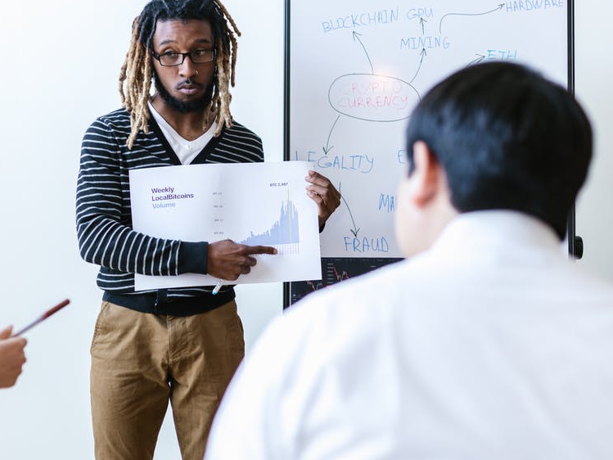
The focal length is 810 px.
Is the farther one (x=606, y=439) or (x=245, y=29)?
(x=245, y=29)

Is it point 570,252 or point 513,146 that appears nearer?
point 513,146

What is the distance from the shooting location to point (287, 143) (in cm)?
217

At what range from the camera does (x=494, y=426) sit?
0.65m

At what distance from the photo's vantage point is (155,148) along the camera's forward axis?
6.22 ft

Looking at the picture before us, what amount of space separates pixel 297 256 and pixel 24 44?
4.39 ft

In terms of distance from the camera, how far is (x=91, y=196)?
1844 millimetres

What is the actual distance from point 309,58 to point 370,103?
8.0 inches

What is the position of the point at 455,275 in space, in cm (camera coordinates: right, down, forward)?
(13, 4, 69)

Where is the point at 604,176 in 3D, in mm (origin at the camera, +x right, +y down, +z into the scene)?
(921, -166, 2543)

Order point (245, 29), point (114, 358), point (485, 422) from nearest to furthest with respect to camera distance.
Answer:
point (485, 422), point (114, 358), point (245, 29)

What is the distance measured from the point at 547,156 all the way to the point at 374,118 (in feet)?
4.70

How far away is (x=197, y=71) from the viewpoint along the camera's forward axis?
192 centimetres

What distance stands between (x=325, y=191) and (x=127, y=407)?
69cm

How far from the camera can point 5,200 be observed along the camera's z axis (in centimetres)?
263

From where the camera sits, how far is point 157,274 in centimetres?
177

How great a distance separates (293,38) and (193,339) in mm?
868

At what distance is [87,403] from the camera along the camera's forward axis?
2.64 meters

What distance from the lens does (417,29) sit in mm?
2177

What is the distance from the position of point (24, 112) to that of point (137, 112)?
2.94 feet

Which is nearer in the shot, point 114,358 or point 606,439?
point 606,439

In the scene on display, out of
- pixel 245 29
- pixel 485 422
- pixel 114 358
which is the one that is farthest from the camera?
pixel 245 29

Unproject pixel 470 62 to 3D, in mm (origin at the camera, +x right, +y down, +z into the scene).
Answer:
(440, -451, 2194)
